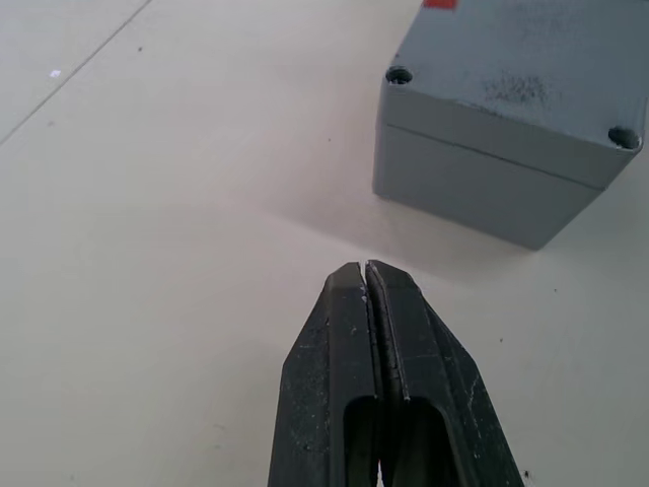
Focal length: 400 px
Prompt: camera distance: point (426, 64) less than point (328, 196)? Return a boolean.
Response: True

Prompt: Camera-to-lid @ (506, 90) range? Report lengths in centimetres. No need to be exact.
Response: 11 centimeters

Prompt: So how far away from us is point (443, 388) in this picture? Report lengths in centimetres. No need to be exact.
Response: 6 centimeters

Prompt: What depth would a depth sensor at the camera report for point (542, 66)? Report lengths in centimetres. No need to be exact.
Response: 12 centimeters

